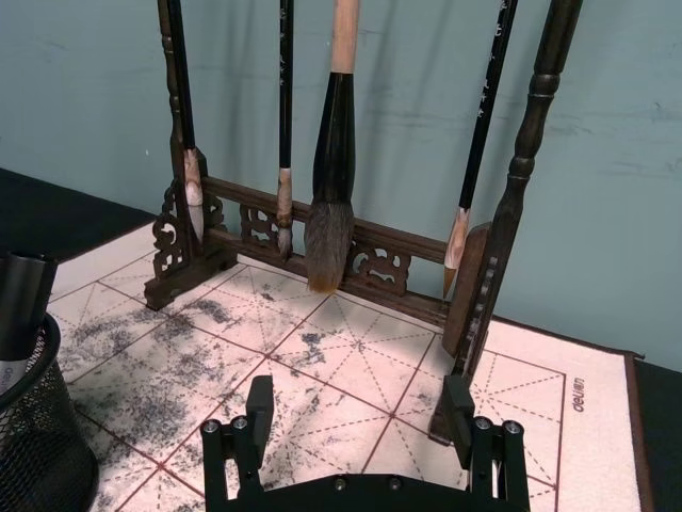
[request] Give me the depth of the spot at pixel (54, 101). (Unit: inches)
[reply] Roughly 21.1 inches from the viewpoint.
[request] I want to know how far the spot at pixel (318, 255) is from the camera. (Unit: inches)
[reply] About 10.7 inches.
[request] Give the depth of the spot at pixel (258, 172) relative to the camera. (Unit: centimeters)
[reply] 44.4 centimeters, roughly.
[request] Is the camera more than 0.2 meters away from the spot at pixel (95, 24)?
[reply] Yes.
